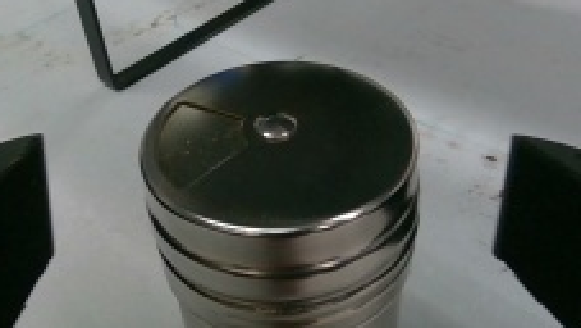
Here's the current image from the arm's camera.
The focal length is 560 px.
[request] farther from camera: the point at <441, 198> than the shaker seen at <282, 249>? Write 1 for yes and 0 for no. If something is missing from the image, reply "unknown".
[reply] 1
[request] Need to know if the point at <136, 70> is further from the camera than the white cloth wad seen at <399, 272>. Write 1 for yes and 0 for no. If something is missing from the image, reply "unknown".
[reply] unknown
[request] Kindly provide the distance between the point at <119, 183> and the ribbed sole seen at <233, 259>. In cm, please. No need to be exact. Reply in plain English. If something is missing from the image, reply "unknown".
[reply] unknown
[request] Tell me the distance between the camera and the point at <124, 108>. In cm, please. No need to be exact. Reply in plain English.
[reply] The point at <124, 108> sits about 22 centimetres away.
